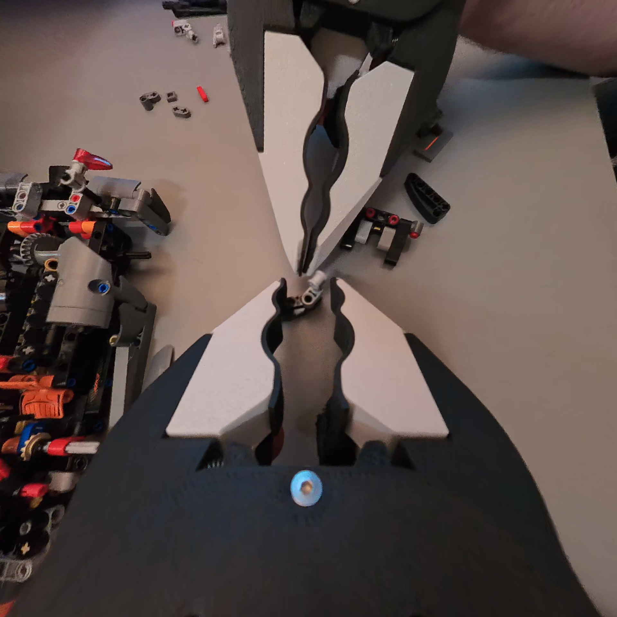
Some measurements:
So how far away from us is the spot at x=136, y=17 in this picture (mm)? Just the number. 258
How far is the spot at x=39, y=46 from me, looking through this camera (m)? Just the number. 0.251
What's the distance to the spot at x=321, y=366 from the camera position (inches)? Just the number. 6.4
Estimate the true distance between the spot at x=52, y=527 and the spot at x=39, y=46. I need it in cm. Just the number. 40.6
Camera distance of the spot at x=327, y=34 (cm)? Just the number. 11.3
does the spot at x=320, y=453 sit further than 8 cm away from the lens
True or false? true
